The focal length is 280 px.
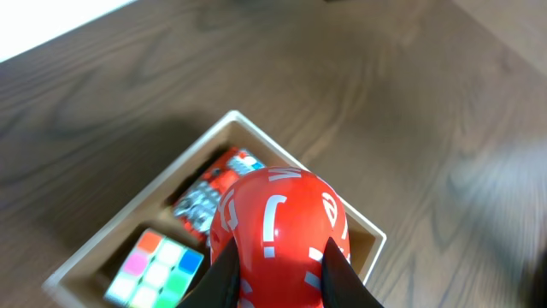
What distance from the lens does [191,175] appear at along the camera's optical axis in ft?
0.943

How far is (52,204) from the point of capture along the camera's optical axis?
0.909 ft

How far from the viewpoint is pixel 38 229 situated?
0.266 meters

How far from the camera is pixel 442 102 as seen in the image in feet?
1.676

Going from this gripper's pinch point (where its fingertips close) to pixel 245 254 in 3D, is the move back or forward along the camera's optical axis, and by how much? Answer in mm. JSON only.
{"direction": "back", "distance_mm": 18}

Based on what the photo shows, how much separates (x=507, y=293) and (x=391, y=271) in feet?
0.622

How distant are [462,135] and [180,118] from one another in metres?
0.476

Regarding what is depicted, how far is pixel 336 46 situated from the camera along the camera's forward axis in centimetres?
48.8

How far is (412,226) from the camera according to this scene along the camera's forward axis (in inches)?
15.27

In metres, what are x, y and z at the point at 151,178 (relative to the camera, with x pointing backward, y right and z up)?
(-0.314, -0.140, -0.027)

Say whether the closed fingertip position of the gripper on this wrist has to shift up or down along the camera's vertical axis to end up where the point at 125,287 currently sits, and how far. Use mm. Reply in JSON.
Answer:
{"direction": "down", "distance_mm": 73}

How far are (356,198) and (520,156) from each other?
0.375 m

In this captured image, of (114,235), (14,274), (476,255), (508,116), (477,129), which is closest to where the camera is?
(114,235)

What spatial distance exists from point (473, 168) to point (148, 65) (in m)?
0.534

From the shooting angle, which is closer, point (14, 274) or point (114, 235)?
point (114, 235)

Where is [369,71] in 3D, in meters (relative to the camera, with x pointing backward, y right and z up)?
(-0.486, 0.165, 0.146)

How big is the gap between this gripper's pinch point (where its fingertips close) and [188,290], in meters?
0.183

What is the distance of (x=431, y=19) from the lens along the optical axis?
0.610 meters

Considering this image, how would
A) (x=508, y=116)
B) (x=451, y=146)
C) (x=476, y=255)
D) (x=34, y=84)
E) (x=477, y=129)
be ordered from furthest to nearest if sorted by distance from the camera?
(x=508, y=116), (x=477, y=129), (x=451, y=146), (x=476, y=255), (x=34, y=84)

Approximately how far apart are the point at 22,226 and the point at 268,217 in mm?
307

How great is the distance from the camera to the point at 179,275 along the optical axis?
0.233 meters

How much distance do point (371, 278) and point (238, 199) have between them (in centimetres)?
31.6

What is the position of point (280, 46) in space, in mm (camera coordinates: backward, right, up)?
(-450, 9, 175)

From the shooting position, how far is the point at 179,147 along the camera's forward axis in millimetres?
337

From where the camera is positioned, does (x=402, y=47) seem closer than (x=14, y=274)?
No

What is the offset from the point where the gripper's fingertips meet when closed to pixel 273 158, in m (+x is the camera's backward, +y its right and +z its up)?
(-0.177, -0.001, 0.030)
